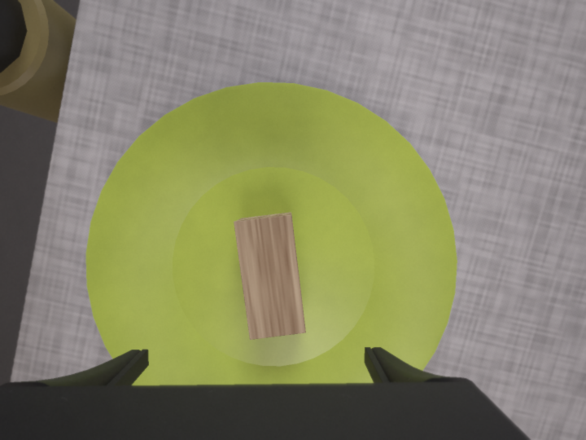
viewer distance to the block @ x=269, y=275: 20cm.
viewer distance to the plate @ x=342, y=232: 23cm.
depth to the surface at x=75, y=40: 22cm.
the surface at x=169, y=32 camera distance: 22cm.
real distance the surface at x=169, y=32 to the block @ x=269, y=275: 19cm.
